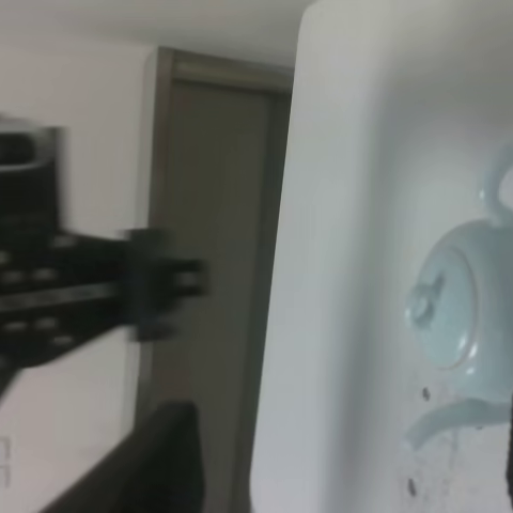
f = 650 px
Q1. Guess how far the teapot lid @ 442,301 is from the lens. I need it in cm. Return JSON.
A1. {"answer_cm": 23.4}

